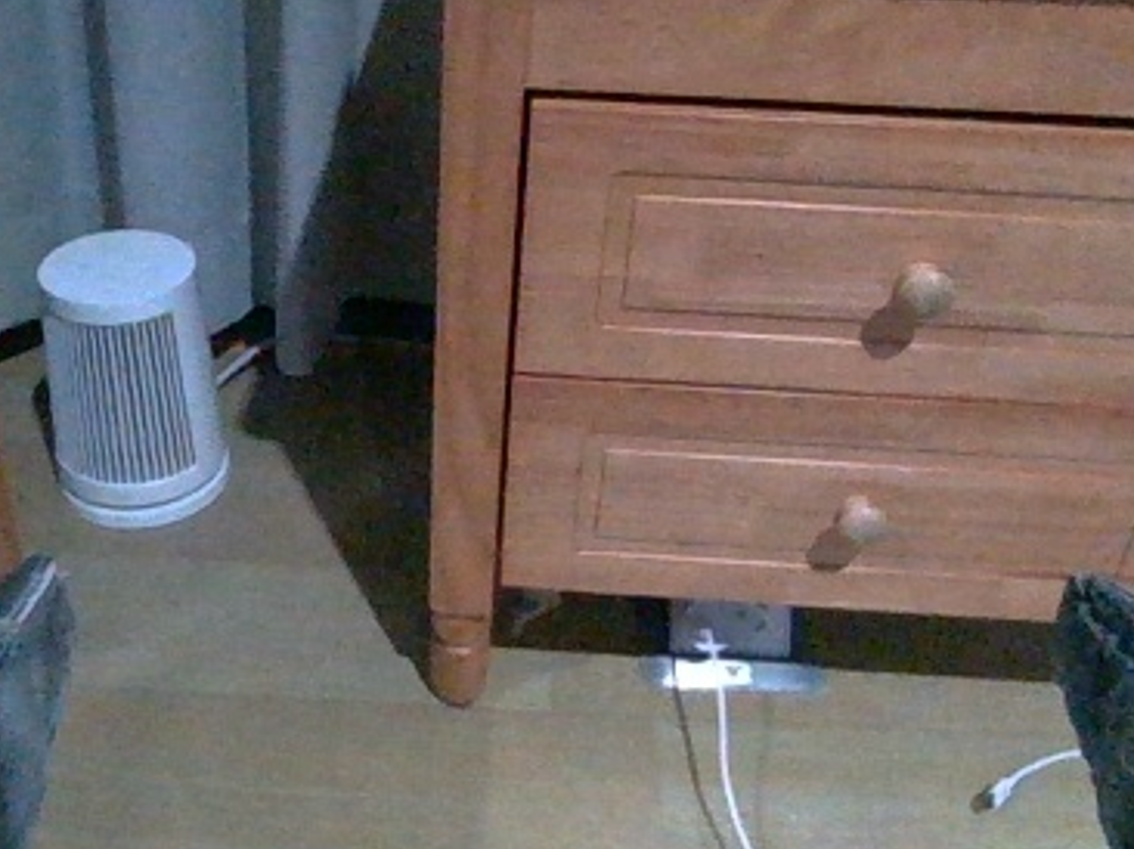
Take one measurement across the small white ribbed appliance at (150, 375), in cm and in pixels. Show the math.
True span: about 11.8 cm
Opposite edges: (49, 391), (211, 366)
Span in pixels = sqrt((211 - 49)^2 + (391 - 366)^2) = 164 px
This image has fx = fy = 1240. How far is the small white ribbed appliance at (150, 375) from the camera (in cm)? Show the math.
Distance = focal length * true span / span in pixels = 1240 * 11.8 / 164 = 89.2 cm
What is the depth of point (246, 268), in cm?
100.8
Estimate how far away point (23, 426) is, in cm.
101.0
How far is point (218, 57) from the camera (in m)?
0.913
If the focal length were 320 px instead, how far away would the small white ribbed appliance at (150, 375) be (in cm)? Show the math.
Distance = focal length * true span / span in pixels = 320 * 11.8 / 164 = 23.0 cm
